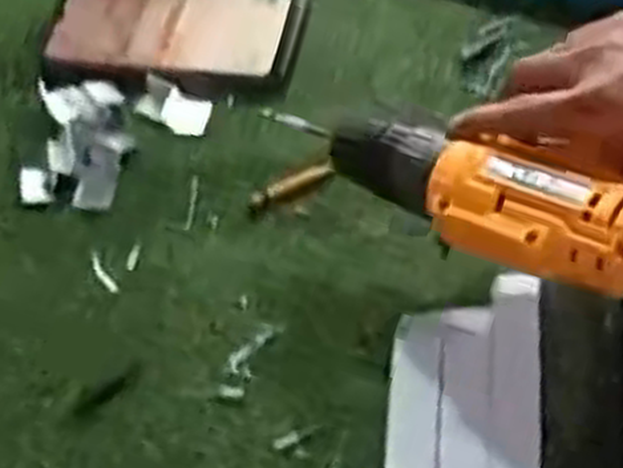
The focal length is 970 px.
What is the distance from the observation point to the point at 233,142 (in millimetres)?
634

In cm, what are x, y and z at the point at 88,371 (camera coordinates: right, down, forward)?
(-11.8, 7.6, 58.3)

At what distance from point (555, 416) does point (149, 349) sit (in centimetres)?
23.0

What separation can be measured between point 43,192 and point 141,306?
0.103 metres

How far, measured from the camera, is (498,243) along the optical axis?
1.481 ft

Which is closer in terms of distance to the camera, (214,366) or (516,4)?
(214,366)

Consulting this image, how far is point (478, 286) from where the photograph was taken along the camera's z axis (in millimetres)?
547

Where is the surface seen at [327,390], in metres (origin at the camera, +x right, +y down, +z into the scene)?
(0.011, 0.086, 0.547)

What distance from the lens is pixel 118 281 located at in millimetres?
603

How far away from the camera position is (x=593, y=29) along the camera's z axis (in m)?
0.462

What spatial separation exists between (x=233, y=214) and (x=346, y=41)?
14.0 cm

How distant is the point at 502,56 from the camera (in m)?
0.623

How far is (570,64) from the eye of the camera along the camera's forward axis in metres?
0.458

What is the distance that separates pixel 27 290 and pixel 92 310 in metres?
0.042

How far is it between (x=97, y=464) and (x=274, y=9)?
0.303m

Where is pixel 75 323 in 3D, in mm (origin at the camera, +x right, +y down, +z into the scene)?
(-127, 51, 595)

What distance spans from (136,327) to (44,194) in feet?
0.357

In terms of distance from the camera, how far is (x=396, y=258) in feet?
1.868

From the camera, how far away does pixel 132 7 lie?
691mm
